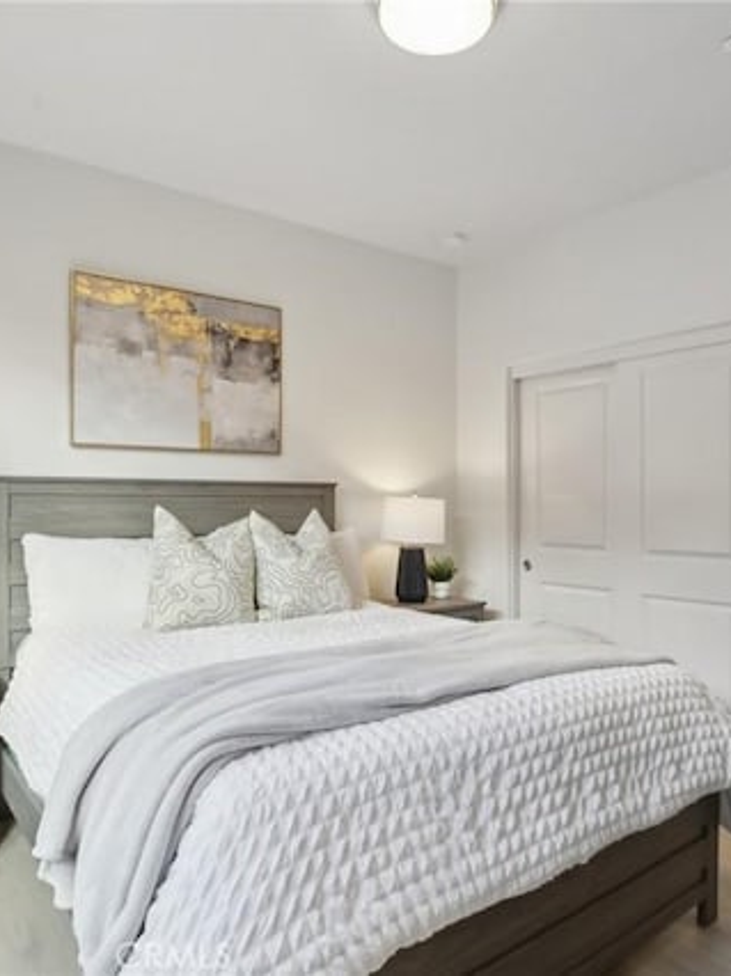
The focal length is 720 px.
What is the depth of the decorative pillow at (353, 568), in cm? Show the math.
Endpoints: (342, 530), (366, 602)
True span ≈ 37.4 cm
Apparent span = sqrt((366 - 342)^2 + (602 - 530)^2) = 76 px
Depth = focal length * true span / apparent span = 720 * 37.4 / 76 = 354.3 cm
